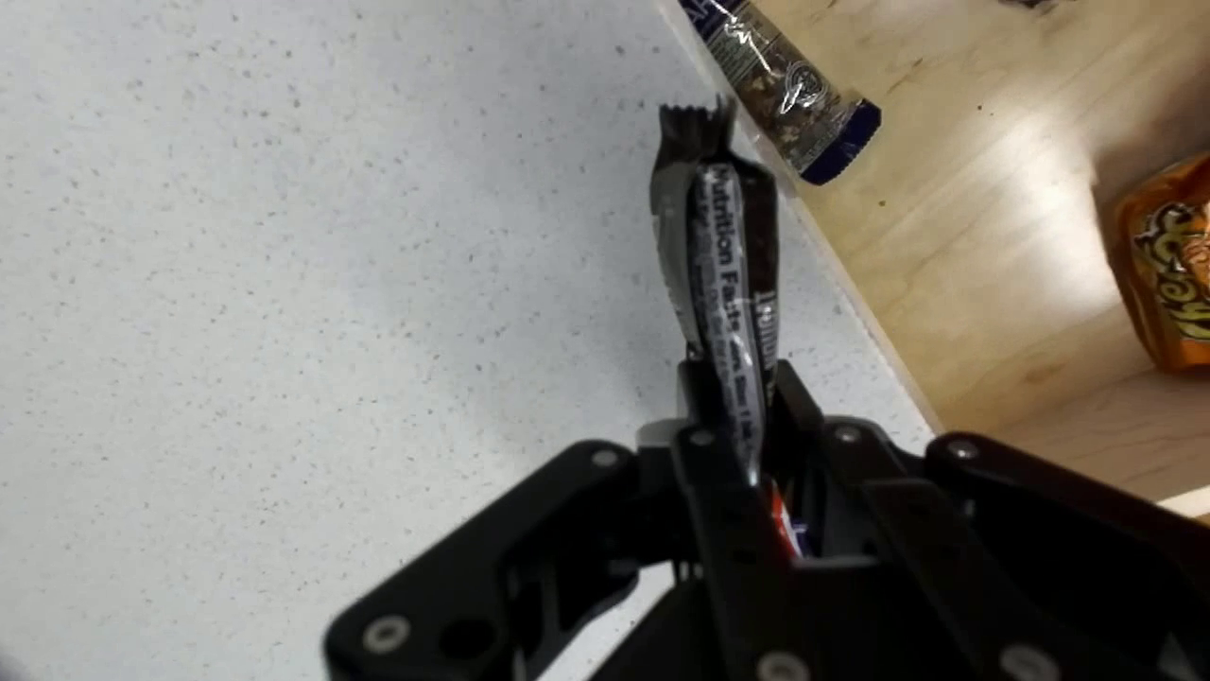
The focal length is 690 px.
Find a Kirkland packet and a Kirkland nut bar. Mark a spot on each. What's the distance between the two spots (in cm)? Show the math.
Kirkland packet: at (712, 190), depth ≈ 13.5 cm
Kirkland nut bar: at (821, 124), depth ≈ 32.8 cm
Difference across the image ≈ 10.7 cm
Depth difference = 32.8 - 13.5 = 19.3 cm
Distance = sqrt(difference across the image^2 + depth difference^2) = sqrt(10.7^2 + 19.3^2) = 22.1 cm
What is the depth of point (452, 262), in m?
0.247
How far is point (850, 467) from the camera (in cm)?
11.5
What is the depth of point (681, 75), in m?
0.204
